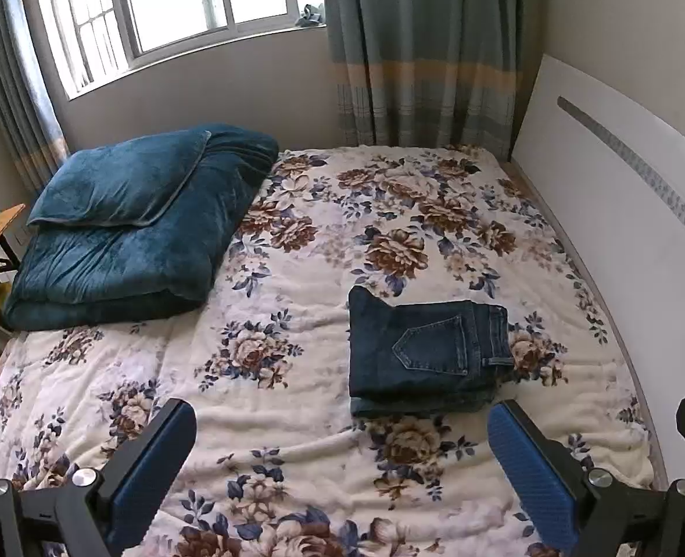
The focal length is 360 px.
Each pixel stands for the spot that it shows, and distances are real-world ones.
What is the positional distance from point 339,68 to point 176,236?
2.981 feet

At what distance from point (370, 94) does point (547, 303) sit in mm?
1012

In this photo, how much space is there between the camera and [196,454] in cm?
54.0

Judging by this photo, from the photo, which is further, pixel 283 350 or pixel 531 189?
pixel 531 189

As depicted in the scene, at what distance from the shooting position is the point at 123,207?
0.83 meters

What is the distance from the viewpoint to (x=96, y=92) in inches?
49.85

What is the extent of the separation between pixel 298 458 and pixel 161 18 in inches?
72.29

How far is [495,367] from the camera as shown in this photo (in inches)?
20.12

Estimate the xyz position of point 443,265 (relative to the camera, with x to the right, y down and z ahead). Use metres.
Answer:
(0.241, -0.032, 0.833)

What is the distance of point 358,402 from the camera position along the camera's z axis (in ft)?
1.96

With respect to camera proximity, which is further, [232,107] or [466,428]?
[232,107]

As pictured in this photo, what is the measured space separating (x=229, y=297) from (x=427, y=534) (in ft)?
2.15

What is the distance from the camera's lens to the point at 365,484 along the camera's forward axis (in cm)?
50.1

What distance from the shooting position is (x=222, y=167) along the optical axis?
997mm

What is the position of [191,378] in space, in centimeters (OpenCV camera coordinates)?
(-30.9, 20.2, 66.3)

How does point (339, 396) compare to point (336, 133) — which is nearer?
point (339, 396)

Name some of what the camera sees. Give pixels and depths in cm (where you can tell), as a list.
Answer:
- white headboard (657, 263)
- floral bedspread (291, 460): 53.5 cm
- folded teal blanket (134, 228): 82.8 cm

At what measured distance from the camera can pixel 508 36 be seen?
99.5 centimetres
